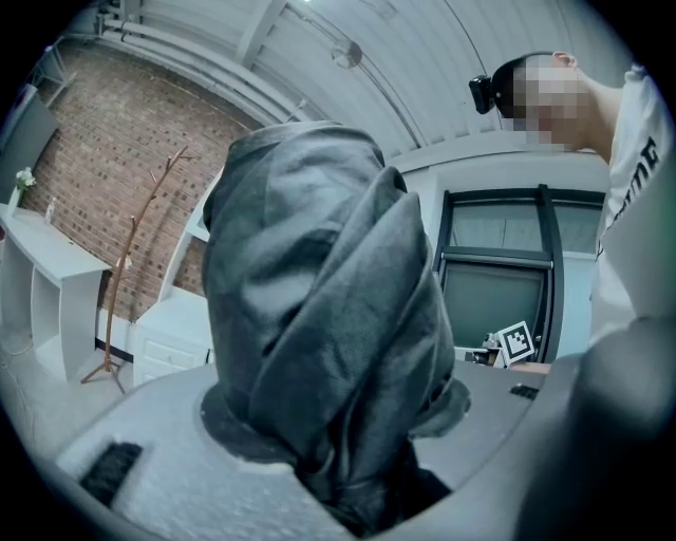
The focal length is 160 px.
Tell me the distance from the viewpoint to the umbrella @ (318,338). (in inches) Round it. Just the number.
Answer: 2
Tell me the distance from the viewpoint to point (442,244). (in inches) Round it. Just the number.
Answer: 49
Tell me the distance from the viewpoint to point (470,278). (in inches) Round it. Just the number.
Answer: 42
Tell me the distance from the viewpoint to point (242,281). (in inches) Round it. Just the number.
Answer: 2
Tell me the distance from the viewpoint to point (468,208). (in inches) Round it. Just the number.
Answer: 51
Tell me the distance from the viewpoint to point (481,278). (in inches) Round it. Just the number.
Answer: 40
